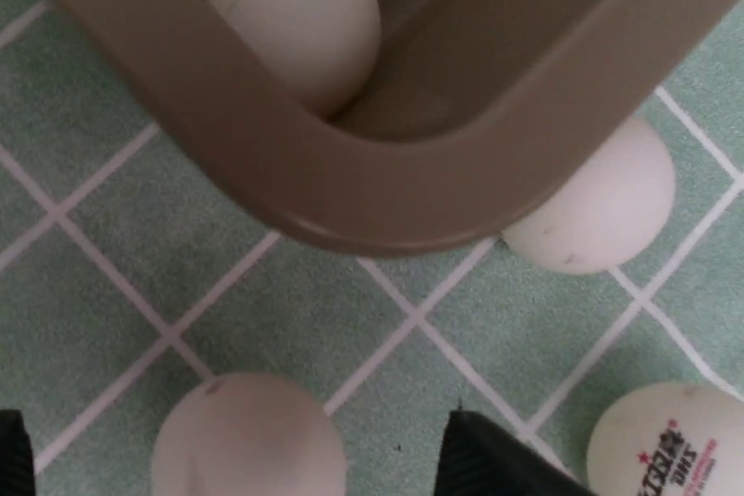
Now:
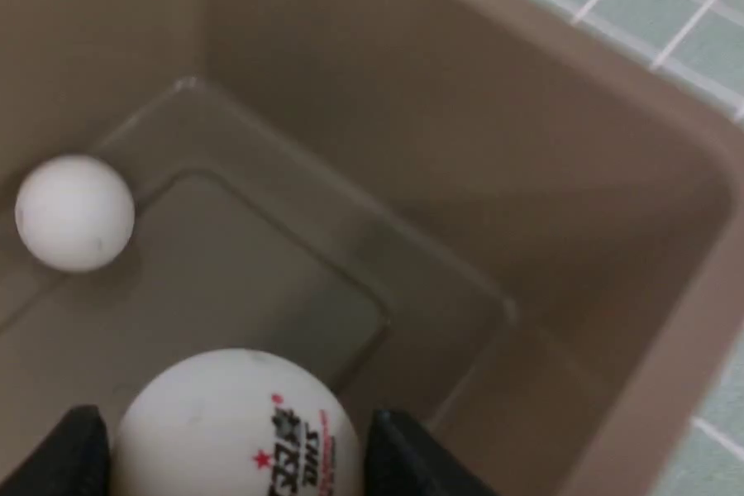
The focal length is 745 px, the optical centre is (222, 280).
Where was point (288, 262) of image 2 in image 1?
out of view
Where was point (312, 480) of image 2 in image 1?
moved
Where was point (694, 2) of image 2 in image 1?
out of view
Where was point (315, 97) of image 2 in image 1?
out of view
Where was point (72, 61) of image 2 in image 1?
out of view
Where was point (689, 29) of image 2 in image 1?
out of view
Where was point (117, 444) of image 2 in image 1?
on the gripper
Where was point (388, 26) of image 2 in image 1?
out of view
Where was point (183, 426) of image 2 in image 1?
moved
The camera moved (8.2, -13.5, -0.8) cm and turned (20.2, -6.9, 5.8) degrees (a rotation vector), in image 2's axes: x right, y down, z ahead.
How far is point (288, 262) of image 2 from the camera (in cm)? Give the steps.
Same point in image 1: out of view, so can't triangulate
Depth: about 28.9 cm
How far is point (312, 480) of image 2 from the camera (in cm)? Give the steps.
Same point in image 1: it moved, so can't triangulate
Depth: about 10.6 cm
